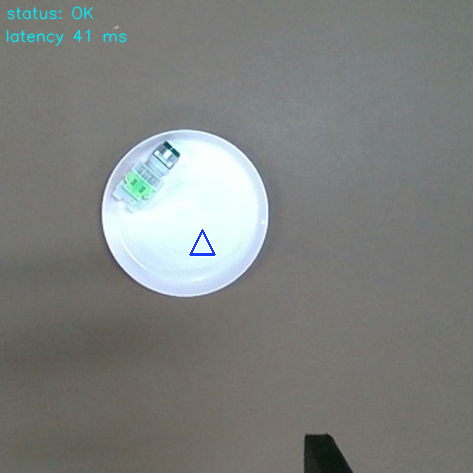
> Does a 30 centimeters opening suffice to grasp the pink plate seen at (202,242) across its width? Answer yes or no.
Yes
